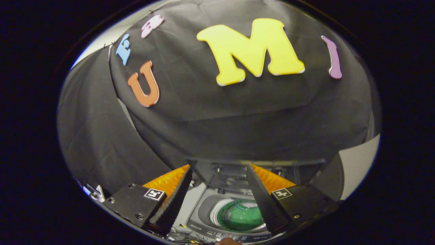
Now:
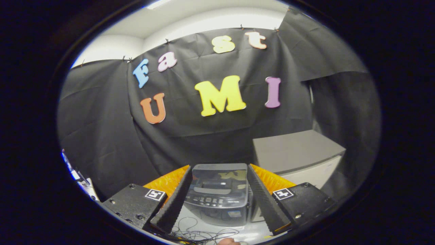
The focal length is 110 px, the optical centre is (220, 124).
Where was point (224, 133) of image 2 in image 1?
[258, 103]
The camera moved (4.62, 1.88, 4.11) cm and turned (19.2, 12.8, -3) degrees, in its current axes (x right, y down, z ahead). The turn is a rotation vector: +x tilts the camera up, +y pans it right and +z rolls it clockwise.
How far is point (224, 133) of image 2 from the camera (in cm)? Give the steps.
Same point in image 1: (258, 103)
Lens distortion: small
Without the rotation = (258, 103) rotated by (-19.2, -12.8, 3) degrees = (232, 142)
Parallax in y = 142 - 133 = 9 px, too small to triangulate
Depth by eye ≈ 43.9 cm
